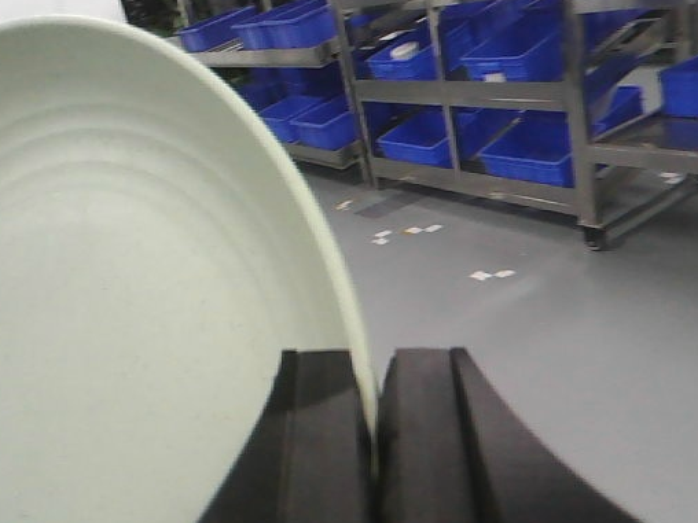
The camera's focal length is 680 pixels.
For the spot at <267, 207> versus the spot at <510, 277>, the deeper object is the spot at <510, 277>.
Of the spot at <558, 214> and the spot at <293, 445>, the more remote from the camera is the spot at <558, 214>.
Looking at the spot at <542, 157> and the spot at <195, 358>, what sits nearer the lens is the spot at <195, 358>.
